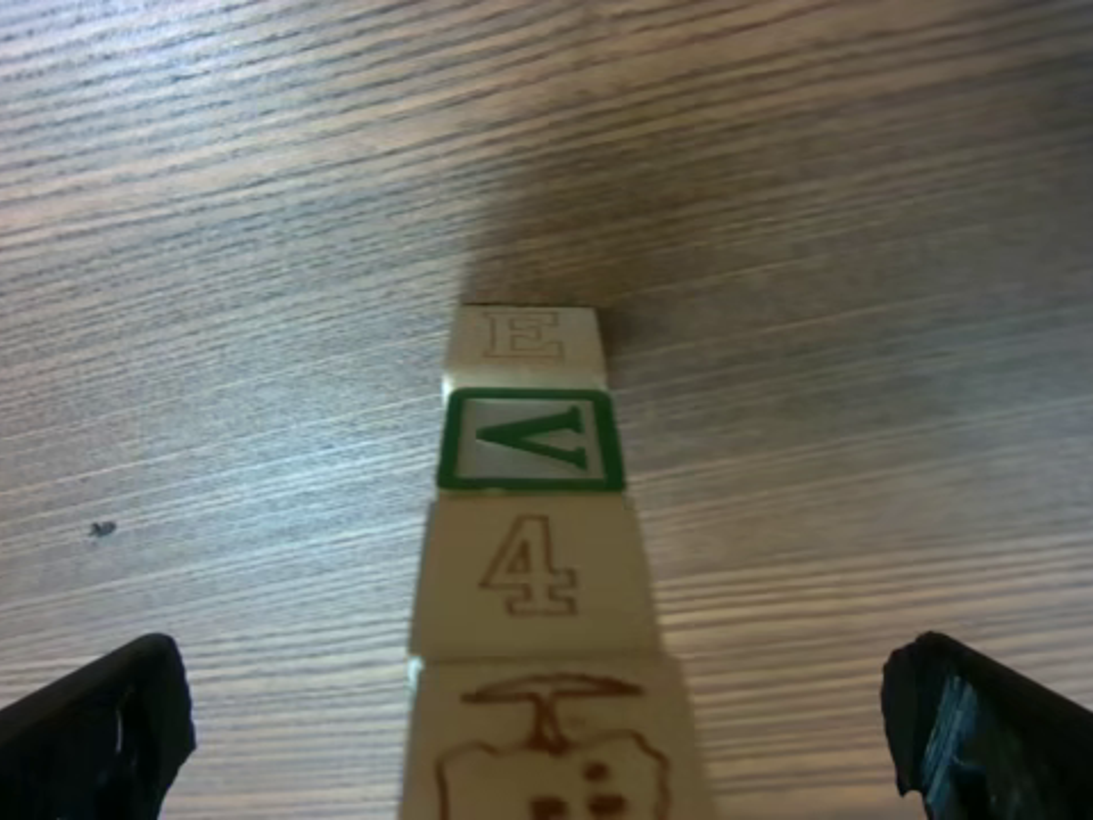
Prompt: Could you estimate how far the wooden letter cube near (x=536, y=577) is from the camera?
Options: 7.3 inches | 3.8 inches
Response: 3.8 inches

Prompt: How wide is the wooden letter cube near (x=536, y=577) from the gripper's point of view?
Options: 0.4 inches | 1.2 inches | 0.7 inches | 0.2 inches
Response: 1.2 inches

